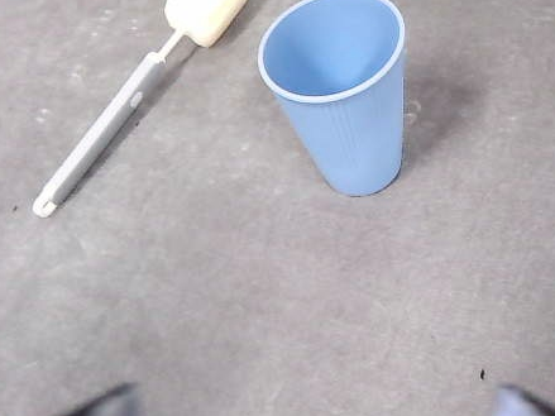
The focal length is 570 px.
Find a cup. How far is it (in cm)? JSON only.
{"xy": [333, 52], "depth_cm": 36.1}
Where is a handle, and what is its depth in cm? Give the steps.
Pixel: (148, 73)
Edge pixels: (37, 214), (161, 57)
Size in pixels = sqrt((161 - 37)^2 + (214 - 57)^2) = 200 px
True size: about 16.6 cm
Depth = focal length * true size / size in pixels = 570 * 16.6 / 200 = 47.3 cm
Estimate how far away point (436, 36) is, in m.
0.443
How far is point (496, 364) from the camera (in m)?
0.325
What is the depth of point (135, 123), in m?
0.480
